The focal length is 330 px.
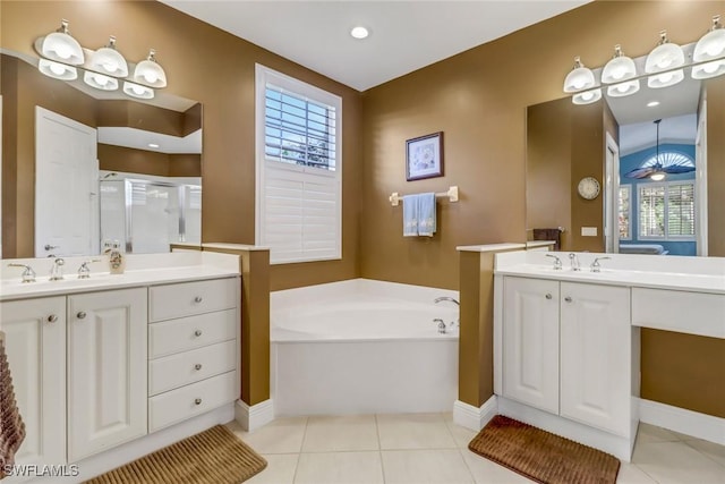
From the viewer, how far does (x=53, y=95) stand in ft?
5.82

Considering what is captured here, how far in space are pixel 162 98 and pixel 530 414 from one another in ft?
9.81

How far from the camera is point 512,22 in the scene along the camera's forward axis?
234cm

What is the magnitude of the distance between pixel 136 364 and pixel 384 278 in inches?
84.7

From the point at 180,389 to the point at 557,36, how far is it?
10.5ft

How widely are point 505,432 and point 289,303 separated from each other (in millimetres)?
1825

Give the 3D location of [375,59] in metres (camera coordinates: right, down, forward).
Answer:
(0.11, -1.53, 2.78)

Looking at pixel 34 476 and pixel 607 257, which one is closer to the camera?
pixel 34 476

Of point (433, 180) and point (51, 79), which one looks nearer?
point (51, 79)

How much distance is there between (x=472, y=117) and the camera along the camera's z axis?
2.68 meters

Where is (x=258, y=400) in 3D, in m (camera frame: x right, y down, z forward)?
(-0.60, 0.92, 1.91)

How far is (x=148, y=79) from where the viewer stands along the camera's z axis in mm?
2062

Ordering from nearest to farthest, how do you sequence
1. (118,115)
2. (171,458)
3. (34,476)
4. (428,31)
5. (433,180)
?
(34,476)
(171,458)
(118,115)
(428,31)
(433,180)

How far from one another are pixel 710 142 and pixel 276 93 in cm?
287

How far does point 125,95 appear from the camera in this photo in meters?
2.02

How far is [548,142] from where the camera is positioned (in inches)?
90.4

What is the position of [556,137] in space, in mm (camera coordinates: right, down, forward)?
(1332, -715, 2271)

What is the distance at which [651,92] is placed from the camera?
195 cm

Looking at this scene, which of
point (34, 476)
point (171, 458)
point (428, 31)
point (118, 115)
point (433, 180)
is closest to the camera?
point (34, 476)

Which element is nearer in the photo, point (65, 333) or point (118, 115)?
point (65, 333)

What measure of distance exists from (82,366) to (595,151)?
9.85 ft

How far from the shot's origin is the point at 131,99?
80.4 inches

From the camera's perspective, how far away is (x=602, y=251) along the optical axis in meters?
2.09
